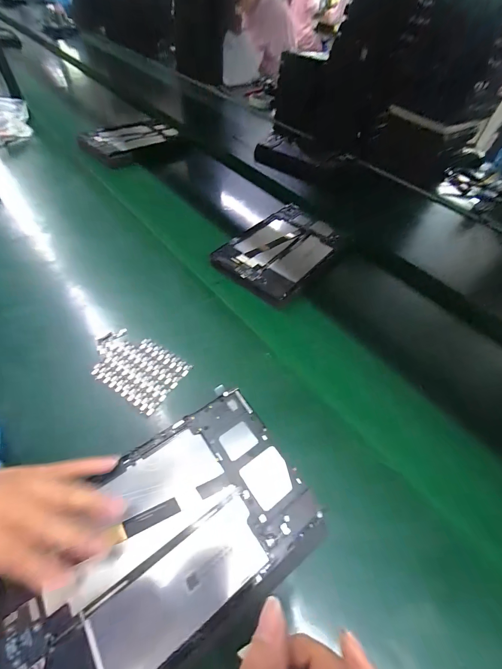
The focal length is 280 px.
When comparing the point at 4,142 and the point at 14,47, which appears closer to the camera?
the point at 4,142

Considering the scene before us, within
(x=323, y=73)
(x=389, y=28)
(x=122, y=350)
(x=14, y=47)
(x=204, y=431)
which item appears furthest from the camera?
(x=14, y=47)

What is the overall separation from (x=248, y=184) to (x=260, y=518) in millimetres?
703

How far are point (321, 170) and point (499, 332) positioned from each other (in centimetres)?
58.8

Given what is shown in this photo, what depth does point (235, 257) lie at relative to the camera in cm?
45.2

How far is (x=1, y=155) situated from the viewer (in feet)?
2.21

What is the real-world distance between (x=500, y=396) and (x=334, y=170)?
2.170 feet

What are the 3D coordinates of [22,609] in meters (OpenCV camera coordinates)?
(-0.165, 0.198, 0.203)

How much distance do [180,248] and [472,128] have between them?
0.78 m

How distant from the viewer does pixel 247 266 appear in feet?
1.45

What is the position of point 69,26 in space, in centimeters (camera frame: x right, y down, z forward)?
(-102.1, -173.6, 159.0)

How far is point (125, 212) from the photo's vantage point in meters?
0.55

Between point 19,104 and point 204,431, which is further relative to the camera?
point 19,104

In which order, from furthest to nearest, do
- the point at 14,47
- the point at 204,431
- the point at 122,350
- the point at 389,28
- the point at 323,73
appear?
the point at 14,47 → the point at 323,73 → the point at 389,28 → the point at 122,350 → the point at 204,431

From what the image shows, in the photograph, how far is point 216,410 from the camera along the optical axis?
29.8 centimetres

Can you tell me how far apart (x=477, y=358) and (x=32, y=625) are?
646mm

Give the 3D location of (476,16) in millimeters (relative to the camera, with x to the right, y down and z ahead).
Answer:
(464, -655, 582)

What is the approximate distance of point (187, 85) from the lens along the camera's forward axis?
1054 mm

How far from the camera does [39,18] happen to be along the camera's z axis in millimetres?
1646

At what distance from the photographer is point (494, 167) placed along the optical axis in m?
0.81

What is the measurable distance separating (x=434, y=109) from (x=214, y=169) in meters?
0.58

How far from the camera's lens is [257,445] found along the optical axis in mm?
282
